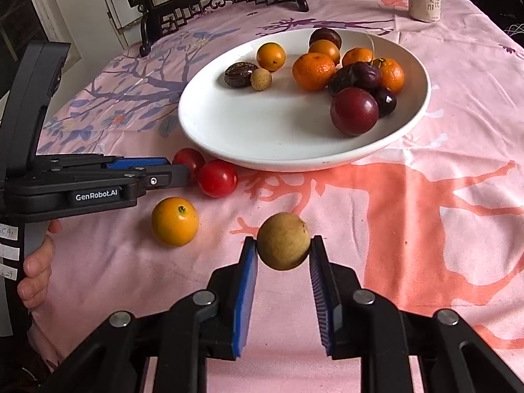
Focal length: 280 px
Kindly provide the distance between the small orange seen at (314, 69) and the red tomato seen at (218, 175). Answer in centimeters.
14.5 cm.
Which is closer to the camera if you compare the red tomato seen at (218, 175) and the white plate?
The red tomato.
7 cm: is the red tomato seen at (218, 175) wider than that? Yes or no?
No.
